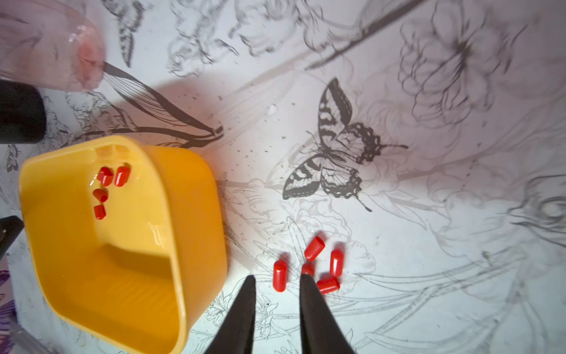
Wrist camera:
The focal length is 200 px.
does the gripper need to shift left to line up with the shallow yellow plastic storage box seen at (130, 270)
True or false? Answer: True.
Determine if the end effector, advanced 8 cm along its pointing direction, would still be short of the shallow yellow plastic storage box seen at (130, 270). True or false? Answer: True.
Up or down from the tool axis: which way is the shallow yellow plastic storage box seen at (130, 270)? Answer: Down.
